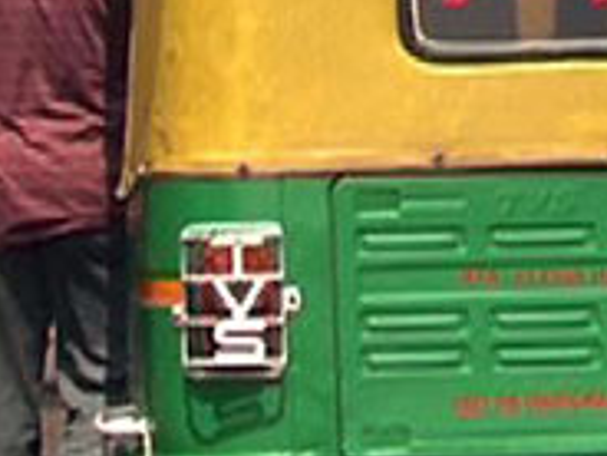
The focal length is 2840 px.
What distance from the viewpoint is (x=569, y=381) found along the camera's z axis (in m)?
5.90

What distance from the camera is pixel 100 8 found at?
7277 mm

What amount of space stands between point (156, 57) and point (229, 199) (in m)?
0.44

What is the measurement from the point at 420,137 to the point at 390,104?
0.30 ft

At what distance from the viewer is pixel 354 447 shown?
5812mm

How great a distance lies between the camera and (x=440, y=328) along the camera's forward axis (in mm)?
5871

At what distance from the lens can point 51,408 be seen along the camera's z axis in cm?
961

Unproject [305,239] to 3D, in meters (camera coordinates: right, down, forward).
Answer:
(0.00, 0.02, 5.81)

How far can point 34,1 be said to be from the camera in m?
7.22

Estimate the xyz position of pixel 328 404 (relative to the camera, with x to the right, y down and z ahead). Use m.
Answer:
(0.05, 0.36, 5.81)

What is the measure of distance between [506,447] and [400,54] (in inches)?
32.9

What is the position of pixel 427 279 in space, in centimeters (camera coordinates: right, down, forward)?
(25, 11, 587)

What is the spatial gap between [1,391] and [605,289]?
214cm

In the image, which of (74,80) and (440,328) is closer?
(440,328)

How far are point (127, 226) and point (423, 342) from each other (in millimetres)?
1210

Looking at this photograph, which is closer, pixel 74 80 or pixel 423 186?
pixel 423 186

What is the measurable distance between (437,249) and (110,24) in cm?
173

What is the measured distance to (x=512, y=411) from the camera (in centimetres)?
588

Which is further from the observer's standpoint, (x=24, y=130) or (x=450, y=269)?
(x=24, y=130)

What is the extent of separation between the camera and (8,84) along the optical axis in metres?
7.20
